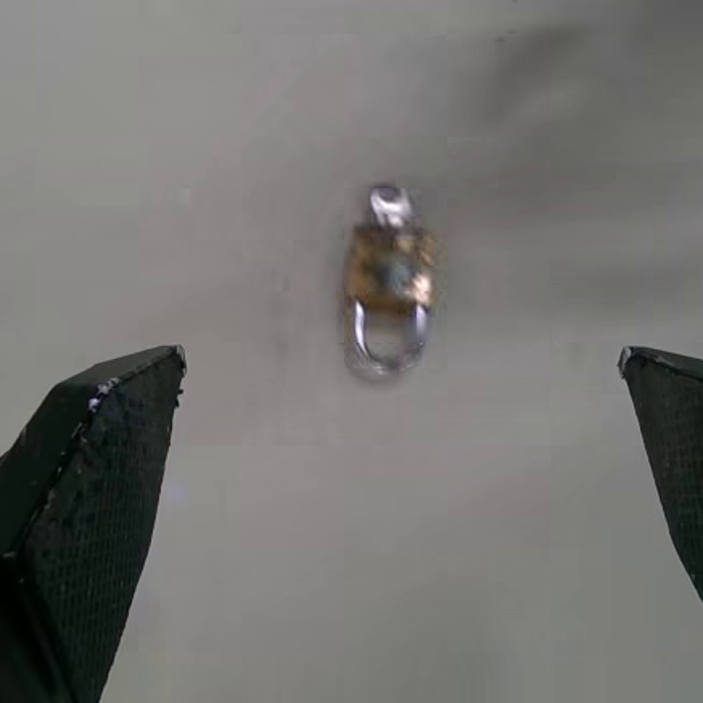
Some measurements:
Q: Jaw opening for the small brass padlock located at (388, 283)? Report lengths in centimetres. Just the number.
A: 2.3
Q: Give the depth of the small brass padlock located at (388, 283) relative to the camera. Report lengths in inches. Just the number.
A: 6.6
